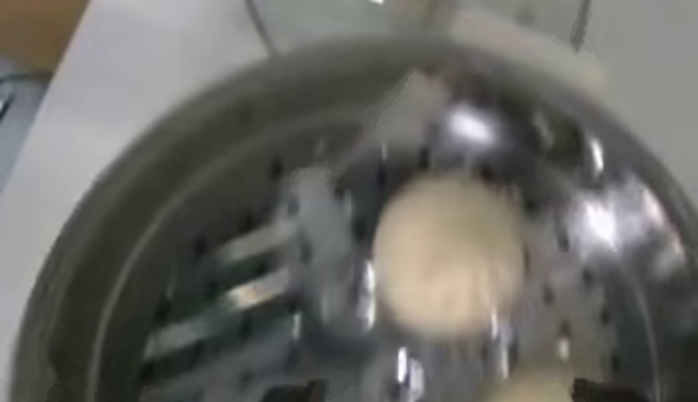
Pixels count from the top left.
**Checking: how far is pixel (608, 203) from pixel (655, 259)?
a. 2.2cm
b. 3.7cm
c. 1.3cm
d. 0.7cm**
b.

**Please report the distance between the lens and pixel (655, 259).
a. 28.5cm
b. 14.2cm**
a.

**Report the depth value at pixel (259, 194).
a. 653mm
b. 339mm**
b.

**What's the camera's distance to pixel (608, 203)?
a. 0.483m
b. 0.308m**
b.

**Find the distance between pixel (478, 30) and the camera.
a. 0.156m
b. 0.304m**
b.

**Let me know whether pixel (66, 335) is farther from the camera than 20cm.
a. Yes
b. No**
a.

